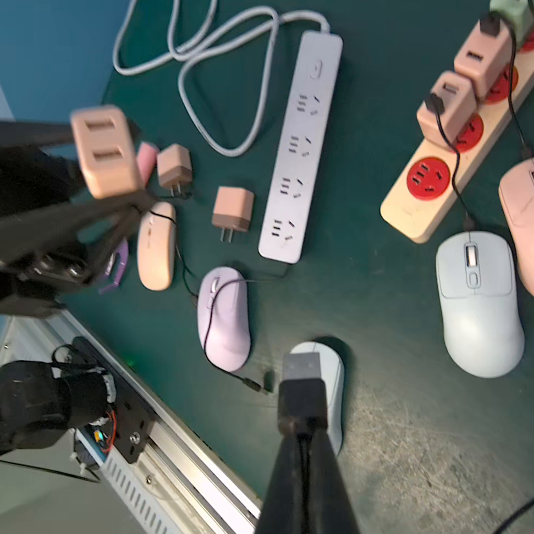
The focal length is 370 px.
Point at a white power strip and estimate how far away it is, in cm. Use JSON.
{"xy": [288, 207], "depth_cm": 38.9}
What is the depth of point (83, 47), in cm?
62.8
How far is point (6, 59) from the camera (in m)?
0.563
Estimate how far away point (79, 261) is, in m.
0.213
